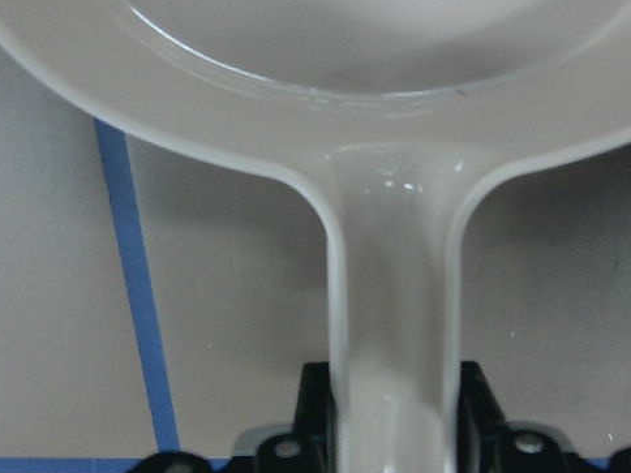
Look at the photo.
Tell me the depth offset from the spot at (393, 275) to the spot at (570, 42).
23 mm.
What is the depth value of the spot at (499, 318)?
223 mm.
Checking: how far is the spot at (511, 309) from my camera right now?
221 mm.
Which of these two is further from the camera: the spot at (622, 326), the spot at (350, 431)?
The spot at (622, 326).
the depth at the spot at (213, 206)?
217 mm.
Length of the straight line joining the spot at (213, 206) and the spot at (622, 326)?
156 mm.
